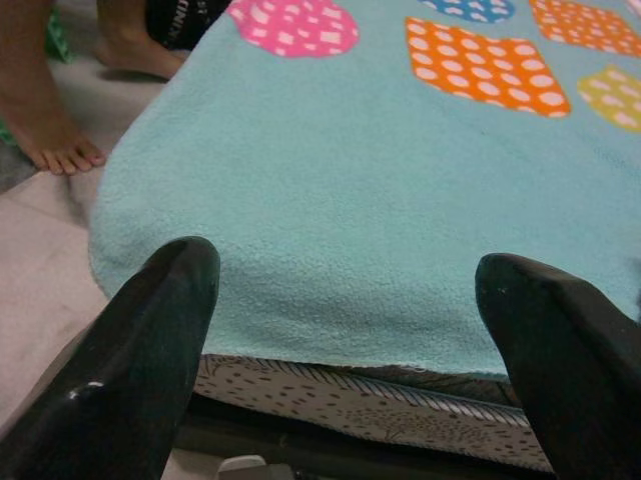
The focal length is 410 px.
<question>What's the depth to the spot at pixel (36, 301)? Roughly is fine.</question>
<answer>roughly 615 mm</answer>
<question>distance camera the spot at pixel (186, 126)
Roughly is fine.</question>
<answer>roughly 241 mm</answer>
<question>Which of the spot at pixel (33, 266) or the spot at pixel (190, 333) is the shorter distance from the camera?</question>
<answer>the spot at pixel (190, 333)</answer>
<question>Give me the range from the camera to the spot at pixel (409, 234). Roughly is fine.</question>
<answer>roughly 226 mm</answer>
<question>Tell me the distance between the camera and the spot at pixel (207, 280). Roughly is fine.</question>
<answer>roughly 92 mm</answer>
